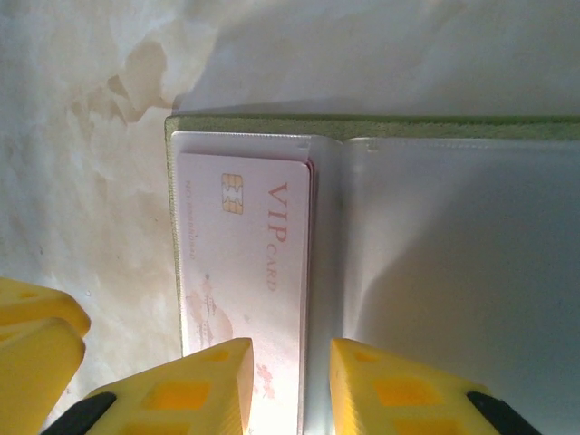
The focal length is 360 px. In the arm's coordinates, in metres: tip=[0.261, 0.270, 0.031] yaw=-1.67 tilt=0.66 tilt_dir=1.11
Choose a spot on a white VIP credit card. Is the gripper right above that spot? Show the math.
White VIP credit card: pixel (245, 264)
Going straight down, the gripper lands at: (313, 338)
Error right in the image ≈ -0.024 m
Error up in the image ≈ 0.018 m
Image right, in the arm's axes = (cos(yaw), sin(yaw)) = (cos(-1.67), sin(-1.67)) = (-0.099, -0.995)
Image up, in the arm's axes = (-sin(yaw), cos(yaw)) = (0.995, -0.099)
Move = error right * image right + error up * image up = -0.024 * (-0.099, -0.995) + 0.018 * (0.995, -0.099) = (0.020, 0.022) m
Target = tip + move = (0.261, 0.270) + (0.020, 0.022) = (0.281, 0.292) m
Distance to move = sqrt(0.020^2 + 0.022^2) = 0.030 m
Lined up (within 0.02 m)? 0.030 >= 0.02, so no
